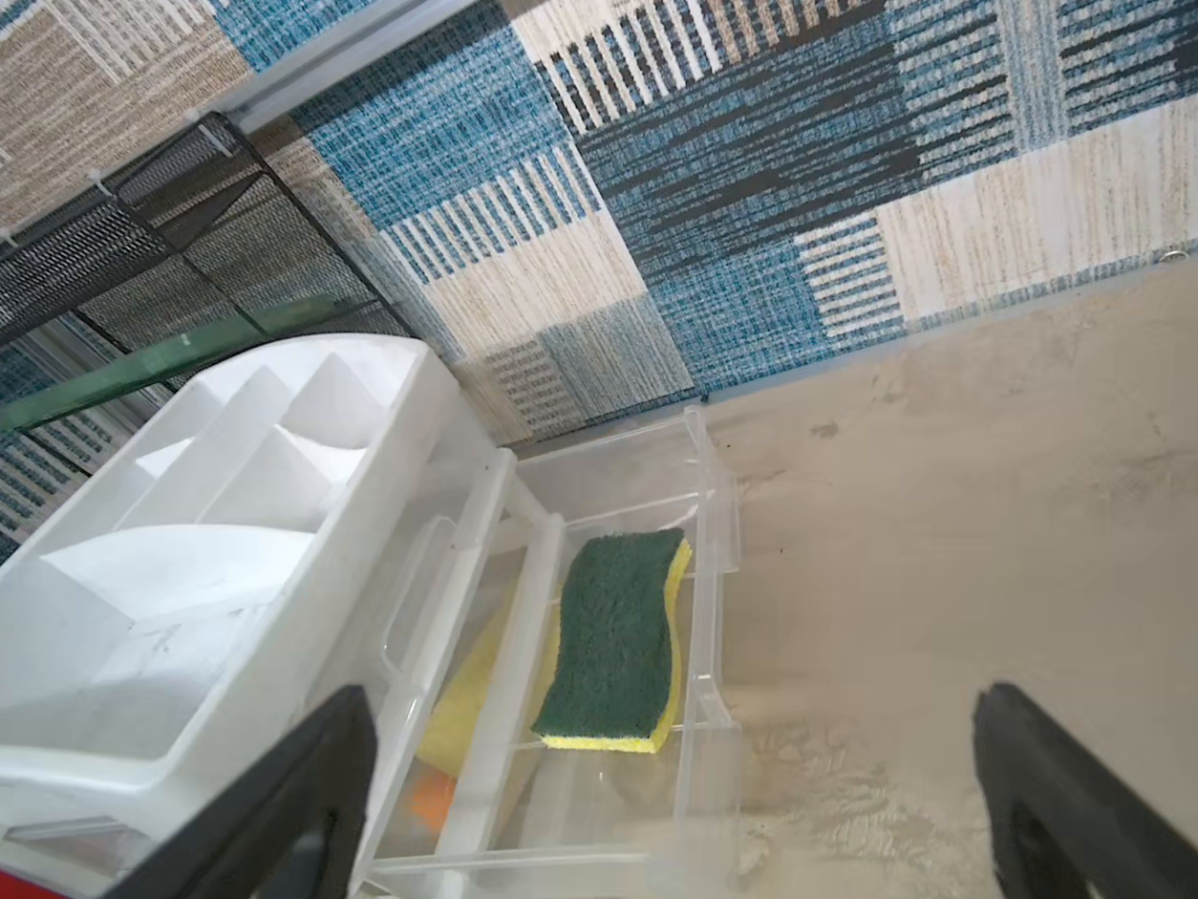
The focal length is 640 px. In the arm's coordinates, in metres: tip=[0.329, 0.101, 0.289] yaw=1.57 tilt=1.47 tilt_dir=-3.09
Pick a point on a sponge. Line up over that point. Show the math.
Sponge: pixel (612, 698)
Where the gripper would land: below the picture
Offset right in the picture ≈ -0.118 m
Offset up in the picture ≈ 0.133 m
Picture right, in the arm's axes = (cos(yaw), sin(yaw)) = (cos(1.57), sin(1.57)) = (0.001, 1.000)
Picture up, in the arm's axes = (-sin(yaw), cos(yaw)) = (-1.000, 0.001)
Move = offset right * picture right + offset up * picture up = -0.118 * (0.001, 1.000) + 0.133 * (-1.000, 0.001) = (-0.133, -0.118) m
New position = tip + move = (0.329, 0.101) + (-0.133, -0.118) = (0.196, -0.017) m
Distance to move = sqrt((-0.133)^2 + (-0.118)^2) = 0.178 m
Lined up to begin with (within 0.02 m)? 0.178 >= 0.02, so no
